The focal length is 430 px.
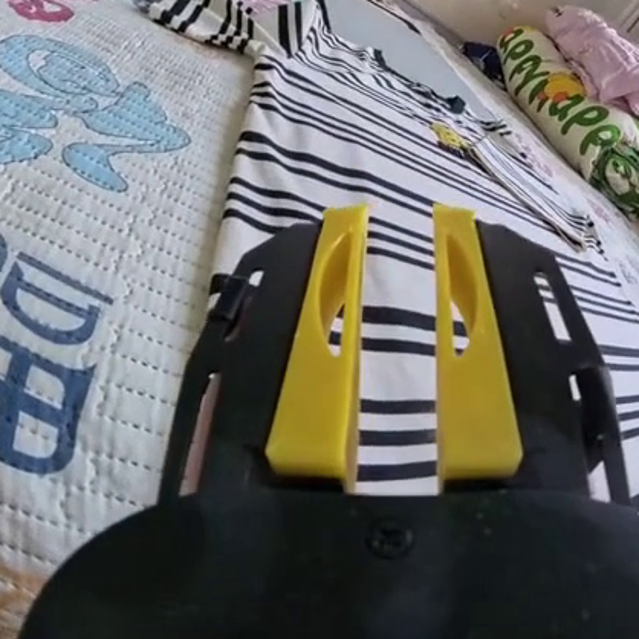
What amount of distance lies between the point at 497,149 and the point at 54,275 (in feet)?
2.69

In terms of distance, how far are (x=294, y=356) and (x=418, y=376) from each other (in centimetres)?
20.6

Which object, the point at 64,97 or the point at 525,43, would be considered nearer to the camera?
the point at 64,97

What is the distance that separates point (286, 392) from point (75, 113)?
31.7 cm

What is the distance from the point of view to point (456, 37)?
7.074 ft

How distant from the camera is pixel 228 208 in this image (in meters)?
0.30

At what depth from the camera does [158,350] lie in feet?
0.72

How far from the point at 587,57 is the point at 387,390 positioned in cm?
205.0

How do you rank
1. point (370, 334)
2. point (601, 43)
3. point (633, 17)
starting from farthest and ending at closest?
point (633, 17)
point (601, 43)
point (370, 334)

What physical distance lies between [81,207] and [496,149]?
0.77 meters

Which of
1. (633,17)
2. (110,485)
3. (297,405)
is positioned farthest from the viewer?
(633,17)

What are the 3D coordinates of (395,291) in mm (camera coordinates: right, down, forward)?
(57, -21, 321)

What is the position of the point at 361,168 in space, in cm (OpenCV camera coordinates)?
(4.1, -15.4, 42.0)

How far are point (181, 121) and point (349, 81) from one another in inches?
13.02

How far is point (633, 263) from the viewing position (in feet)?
2.95

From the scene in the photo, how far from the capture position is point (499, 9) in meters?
2.03

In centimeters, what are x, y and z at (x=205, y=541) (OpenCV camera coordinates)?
(-1.7, 3.2, 5.8)

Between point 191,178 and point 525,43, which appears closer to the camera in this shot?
point 191,178

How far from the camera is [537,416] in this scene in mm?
69

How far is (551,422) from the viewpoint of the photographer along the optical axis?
0.07m

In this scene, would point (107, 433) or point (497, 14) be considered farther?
point (497, 14)

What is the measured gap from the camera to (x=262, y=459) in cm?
7.3

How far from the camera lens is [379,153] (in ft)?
1.52
